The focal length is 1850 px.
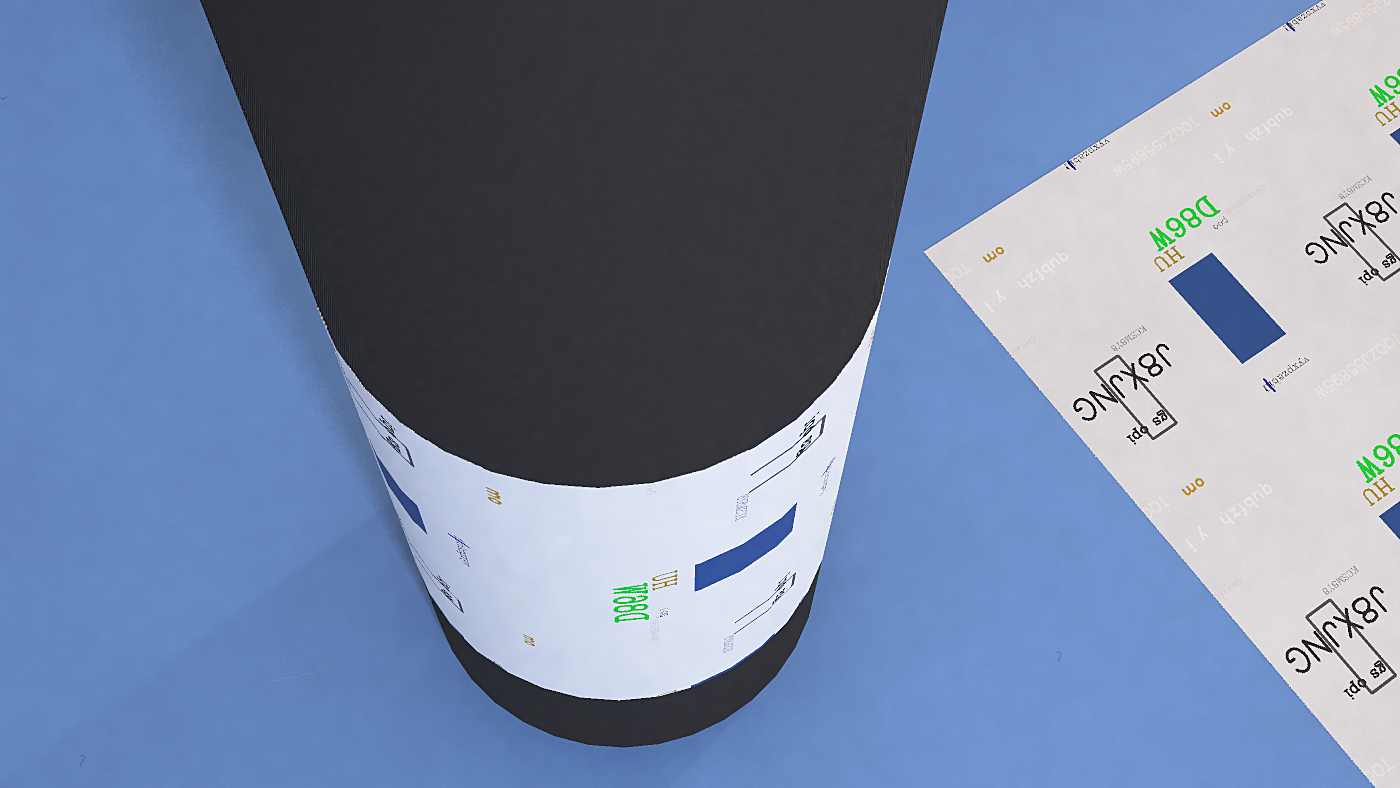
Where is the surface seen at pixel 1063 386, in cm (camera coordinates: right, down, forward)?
(8.6, -0.2, 43.8)

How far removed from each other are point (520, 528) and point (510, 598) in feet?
0.130

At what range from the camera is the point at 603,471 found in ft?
0.836

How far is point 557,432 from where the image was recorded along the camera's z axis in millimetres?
243

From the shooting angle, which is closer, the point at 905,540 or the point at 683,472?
the point at 683,472

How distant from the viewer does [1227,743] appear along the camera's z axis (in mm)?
404

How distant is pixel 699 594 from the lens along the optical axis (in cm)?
31.3

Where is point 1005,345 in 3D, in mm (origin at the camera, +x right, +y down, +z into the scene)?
(73, -12, 442)

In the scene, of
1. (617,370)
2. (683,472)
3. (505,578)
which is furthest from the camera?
(505,578)

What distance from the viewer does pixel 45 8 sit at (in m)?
0.479

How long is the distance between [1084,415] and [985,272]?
1.71 inches

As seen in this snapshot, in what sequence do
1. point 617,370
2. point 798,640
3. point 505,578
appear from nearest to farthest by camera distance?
point 617,370
point 505,578
point 798,640

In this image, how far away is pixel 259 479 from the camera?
42.6 centimetres

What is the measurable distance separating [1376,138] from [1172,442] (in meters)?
0.104

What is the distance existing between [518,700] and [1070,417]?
0.147 metres

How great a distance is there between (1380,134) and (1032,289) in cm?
10.2

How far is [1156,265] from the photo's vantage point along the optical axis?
0.452 m

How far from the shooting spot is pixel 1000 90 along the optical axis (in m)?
0.472

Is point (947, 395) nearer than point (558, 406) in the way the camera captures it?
No

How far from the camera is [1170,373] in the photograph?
44.0 cm

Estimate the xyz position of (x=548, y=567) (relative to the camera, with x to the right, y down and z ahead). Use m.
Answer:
(-0.024, 0.028, 0.294)

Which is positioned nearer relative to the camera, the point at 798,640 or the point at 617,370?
the point at 617,370

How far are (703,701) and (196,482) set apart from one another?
0.434 ft
